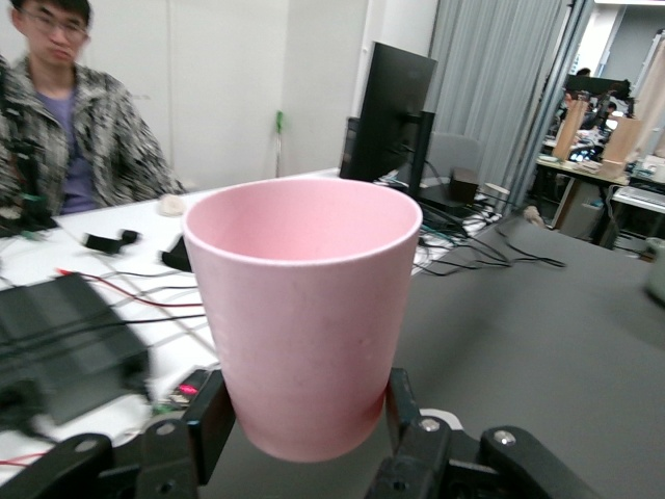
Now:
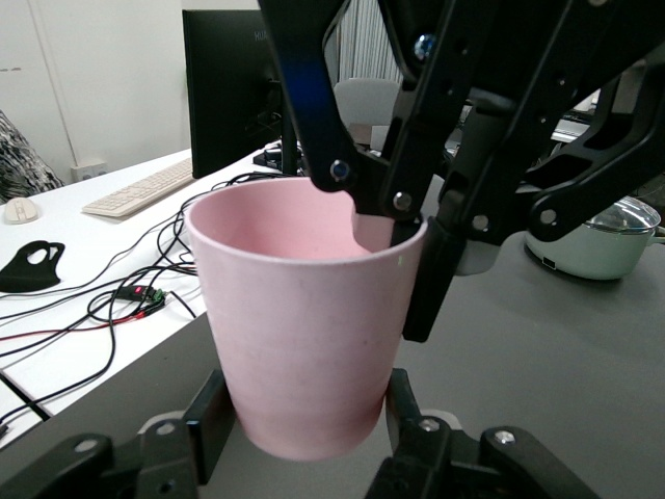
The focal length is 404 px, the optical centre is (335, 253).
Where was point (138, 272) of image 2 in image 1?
hidden
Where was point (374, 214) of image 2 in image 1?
moved
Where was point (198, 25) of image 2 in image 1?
[380, 56]
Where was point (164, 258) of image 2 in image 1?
hidden
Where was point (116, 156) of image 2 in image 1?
[207, 181]
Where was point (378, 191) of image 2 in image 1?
moved
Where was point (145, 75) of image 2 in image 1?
[244, 113]
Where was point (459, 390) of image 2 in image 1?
[628, 409]
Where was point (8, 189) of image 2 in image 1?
[137, 194]
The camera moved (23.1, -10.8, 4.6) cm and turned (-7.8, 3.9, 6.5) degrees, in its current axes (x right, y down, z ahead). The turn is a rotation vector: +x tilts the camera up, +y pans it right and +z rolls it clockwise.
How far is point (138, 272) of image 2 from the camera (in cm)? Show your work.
Match in image 1: hidden, so can't triangulate
Estimated depth ≈ 80.4 cm
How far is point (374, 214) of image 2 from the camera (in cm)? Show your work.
Match in image 1: it moved, so can't triangulate
Estimated depth ≈ 12.5 cm
